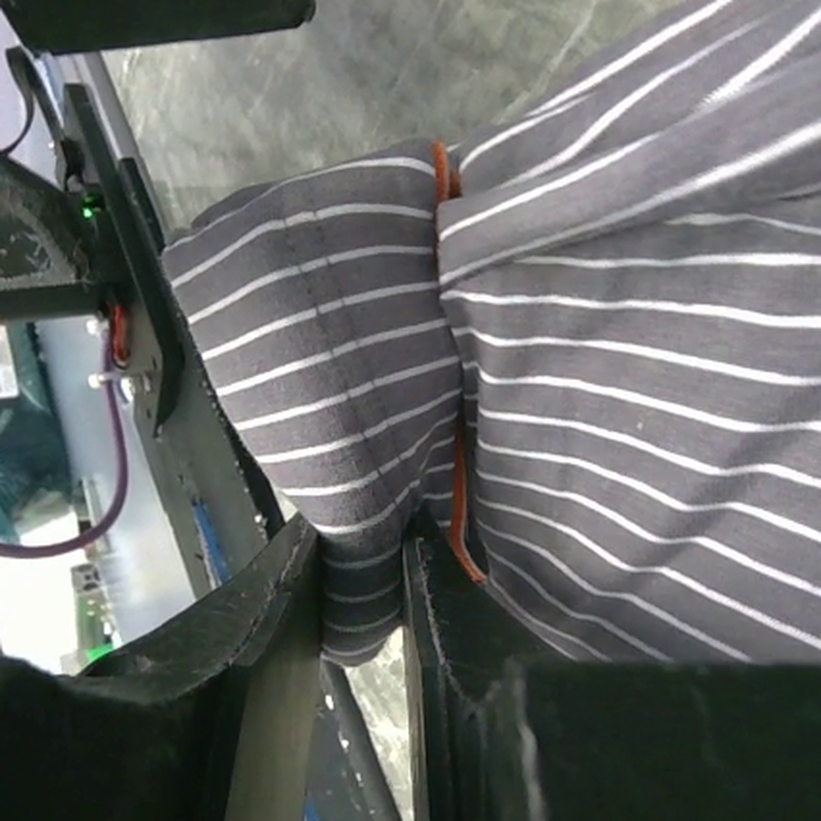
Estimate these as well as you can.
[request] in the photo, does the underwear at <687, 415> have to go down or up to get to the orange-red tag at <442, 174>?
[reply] up
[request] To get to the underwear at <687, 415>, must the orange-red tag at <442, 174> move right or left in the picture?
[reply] right
